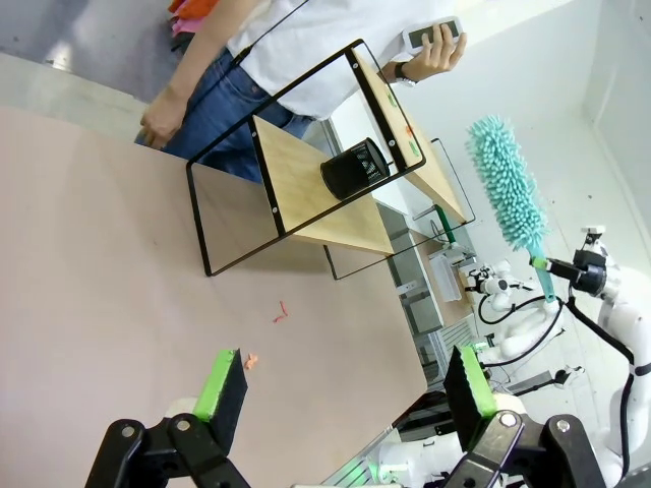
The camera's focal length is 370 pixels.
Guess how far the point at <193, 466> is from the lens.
Approximately 0.084 meters.
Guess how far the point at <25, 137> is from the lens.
Approximately 0.342 meters.
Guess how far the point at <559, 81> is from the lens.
Approximately 2.564 meters.
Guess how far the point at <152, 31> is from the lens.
Approximately 1.621 meters.
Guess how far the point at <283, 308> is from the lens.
Approximately 0.674 meters.
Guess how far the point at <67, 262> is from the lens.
Approximately 0.357 meters.
